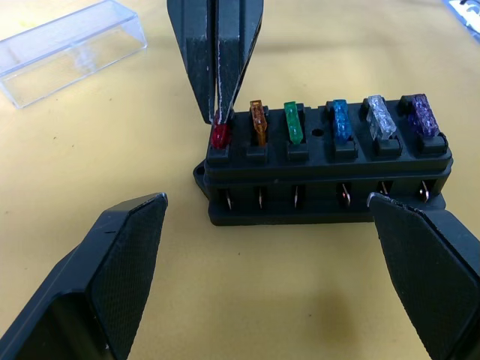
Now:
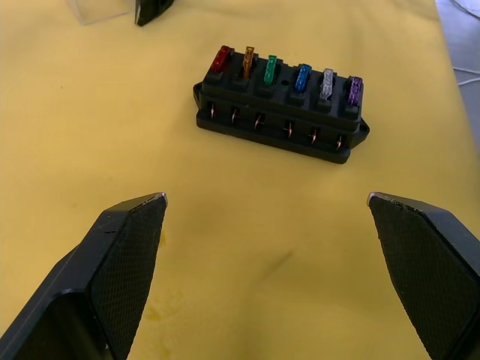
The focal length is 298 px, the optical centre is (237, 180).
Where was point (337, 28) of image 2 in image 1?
[326, 38]
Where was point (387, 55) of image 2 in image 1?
[396, 54]
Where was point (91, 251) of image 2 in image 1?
on the gripper
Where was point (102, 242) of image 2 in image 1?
on the gripper
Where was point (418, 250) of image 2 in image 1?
on the gripper
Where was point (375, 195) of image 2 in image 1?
on the gripper
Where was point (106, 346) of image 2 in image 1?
on the gripper
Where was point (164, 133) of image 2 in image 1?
hidden
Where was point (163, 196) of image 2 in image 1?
on the gripper
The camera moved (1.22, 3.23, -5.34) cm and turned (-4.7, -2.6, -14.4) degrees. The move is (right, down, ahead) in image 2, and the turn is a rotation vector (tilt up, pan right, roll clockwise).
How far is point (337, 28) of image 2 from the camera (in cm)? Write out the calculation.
Same point in image 1: (326, 38)
Lens distortion: small
With the camera's turn undone = (326, 38) rotated by (4.7, 2.6, 14.4) degrees = (383, 35)
Shift in x = 383 - 337 = 46 px
Pixels from centre = 383 - 237 = 146 px
Depth = (focal length * move right - pixels from centre * move ahead) / shift = (298 * 1.22 - 146 * (-5.34)) / 46 = (363.56 - (-779.64)) / 46 = 1143.2 / 46 = 24.9 cm
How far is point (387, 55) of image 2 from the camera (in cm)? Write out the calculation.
Same point in image 1: (396, 54)
Lens distortion: small
With the camera's turn undone = (396, 54) rotated by (4.7, 2.6, 14.4) degrees = (451, 69)
Shift in x = 451 - 387 = 64 px
Pixels from centre = 451 - 237 = 214 px
Depth = (focal length * move right - pixels from centre * move ahead) / shift = (298 * 1.22 - 214 * (-5.34)) / 64 = (363.56 - (-1142.76)) / 64 = 1506.32 / 64 = 23.5 cm
